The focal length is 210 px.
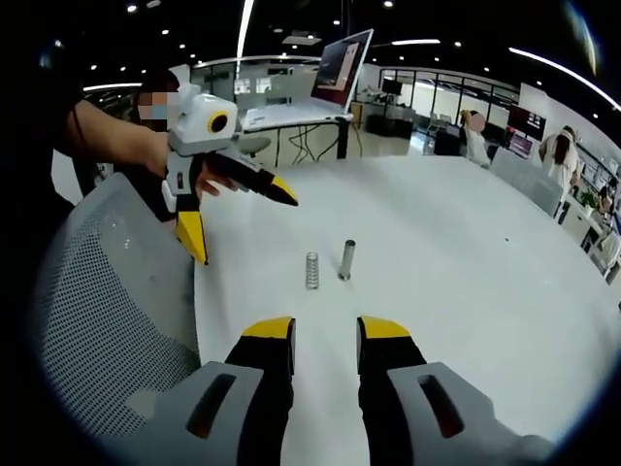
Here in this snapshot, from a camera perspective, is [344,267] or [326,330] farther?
[344,267]

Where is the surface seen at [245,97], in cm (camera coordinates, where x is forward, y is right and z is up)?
(425.5, -191.6, 337.2)

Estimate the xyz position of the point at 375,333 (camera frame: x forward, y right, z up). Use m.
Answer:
(0.083, 0.025, -0.048)

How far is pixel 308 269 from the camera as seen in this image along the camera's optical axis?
0.26 m

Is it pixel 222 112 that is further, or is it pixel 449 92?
pixel 449 92

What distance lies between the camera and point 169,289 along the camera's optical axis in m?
0.19

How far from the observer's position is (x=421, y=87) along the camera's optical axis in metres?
4.40

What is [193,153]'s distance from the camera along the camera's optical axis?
184 millimetres

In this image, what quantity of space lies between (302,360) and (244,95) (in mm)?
5730

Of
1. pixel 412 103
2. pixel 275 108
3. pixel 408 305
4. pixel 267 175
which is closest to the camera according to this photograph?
pixel 408 305

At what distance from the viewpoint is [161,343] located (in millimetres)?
138

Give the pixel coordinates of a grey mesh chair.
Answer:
[96, 290]

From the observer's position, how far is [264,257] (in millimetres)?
276

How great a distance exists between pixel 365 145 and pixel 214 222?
3.95 m

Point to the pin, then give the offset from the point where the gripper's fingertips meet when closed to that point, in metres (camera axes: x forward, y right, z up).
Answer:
(346, 258), offset (0.106, 0.027, 0.028)

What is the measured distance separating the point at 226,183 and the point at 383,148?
404.4 cm

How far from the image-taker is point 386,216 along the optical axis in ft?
1.22

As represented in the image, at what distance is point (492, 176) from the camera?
2.416 ft

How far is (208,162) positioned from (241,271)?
0.15 m
